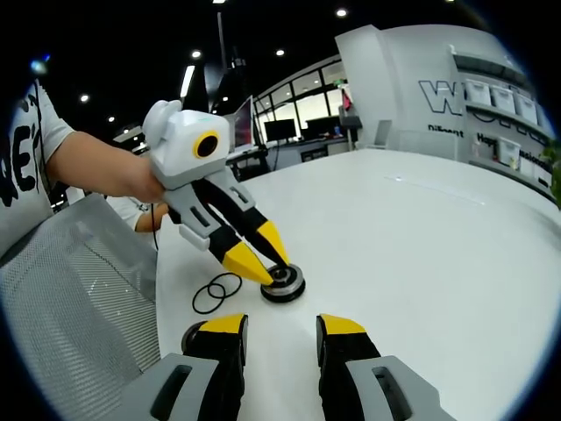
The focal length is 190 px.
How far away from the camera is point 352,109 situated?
6.639 ft

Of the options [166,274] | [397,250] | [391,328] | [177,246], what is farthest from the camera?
[177,246]

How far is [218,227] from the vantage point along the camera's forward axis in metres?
0.156

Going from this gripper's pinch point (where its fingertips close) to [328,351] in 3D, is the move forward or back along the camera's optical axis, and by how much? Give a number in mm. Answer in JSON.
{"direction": "back", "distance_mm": 61}

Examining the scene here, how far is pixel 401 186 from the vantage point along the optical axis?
1.185 feet

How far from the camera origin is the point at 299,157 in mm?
1918

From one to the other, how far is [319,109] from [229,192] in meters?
3.783

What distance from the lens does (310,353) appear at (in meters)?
0.116

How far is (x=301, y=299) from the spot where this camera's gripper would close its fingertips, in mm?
45

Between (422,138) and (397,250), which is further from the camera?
(422,138)

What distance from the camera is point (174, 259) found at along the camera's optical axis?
0.265m

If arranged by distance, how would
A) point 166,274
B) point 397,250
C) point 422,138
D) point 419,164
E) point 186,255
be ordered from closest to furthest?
point 397,250
point 166,274
point 186,255
point 419,164
point 422,138

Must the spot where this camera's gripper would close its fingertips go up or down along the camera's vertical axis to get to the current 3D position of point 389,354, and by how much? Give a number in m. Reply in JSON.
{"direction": "down", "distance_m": 0.038}

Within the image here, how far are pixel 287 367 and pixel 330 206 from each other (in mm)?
274

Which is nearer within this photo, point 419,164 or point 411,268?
point 411,268

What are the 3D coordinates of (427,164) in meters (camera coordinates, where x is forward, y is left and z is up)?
(0.506, -0.532, 0.215)

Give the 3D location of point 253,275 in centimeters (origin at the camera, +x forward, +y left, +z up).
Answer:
(15.5, 2.5, -4.6)

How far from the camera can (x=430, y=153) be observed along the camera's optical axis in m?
1.307

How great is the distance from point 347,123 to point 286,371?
247.7cm

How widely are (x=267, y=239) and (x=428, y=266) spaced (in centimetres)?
18.3

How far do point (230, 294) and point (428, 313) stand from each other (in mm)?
201

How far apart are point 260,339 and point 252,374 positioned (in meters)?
0.034

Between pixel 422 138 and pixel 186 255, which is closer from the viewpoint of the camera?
pixel 186 255

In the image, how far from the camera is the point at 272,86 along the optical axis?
11.514 ft

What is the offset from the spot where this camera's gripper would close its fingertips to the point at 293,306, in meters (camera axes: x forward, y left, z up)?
(0.036, -0.006, -0.016)

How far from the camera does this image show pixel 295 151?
189.7 centimetres

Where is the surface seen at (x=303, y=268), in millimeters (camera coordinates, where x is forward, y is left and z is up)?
(203, -24, -52)
